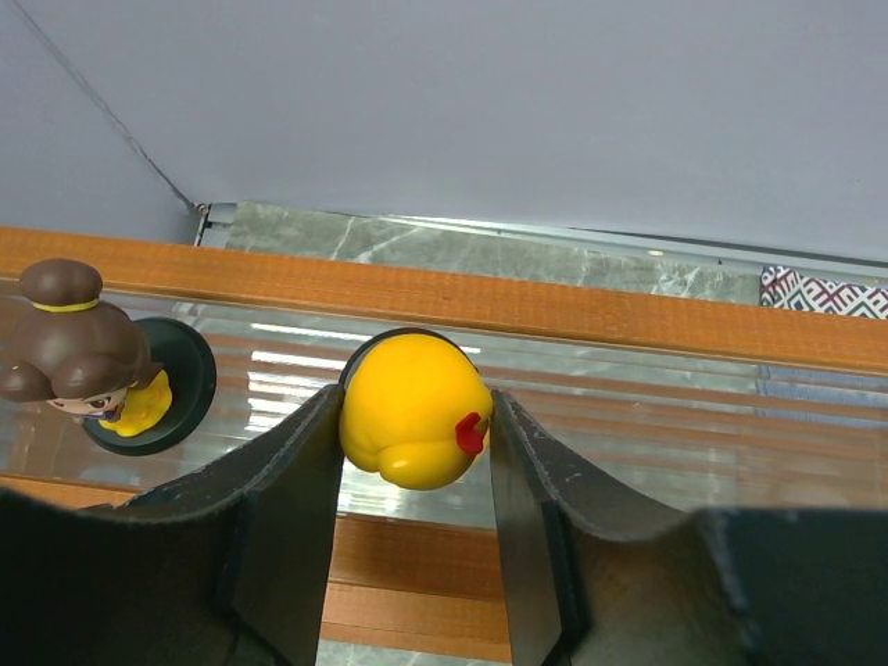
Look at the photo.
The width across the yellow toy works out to 35 millimetres.
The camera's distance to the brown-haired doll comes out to 130 millimetres.
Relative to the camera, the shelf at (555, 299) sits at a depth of 190 millimetres.
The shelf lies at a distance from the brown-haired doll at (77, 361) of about 143 millimetres.
